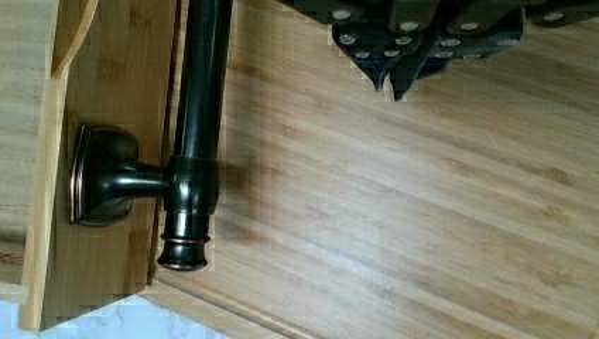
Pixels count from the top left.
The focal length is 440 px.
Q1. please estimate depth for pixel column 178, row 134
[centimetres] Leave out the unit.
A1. 22.2

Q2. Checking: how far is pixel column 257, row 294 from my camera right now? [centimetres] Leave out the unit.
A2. 28.2

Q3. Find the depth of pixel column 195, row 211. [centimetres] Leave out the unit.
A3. 21.7

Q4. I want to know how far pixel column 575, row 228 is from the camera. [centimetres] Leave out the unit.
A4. 25.2

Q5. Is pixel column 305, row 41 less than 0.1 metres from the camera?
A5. Nope

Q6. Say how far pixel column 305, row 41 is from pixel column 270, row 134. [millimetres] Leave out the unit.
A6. 65

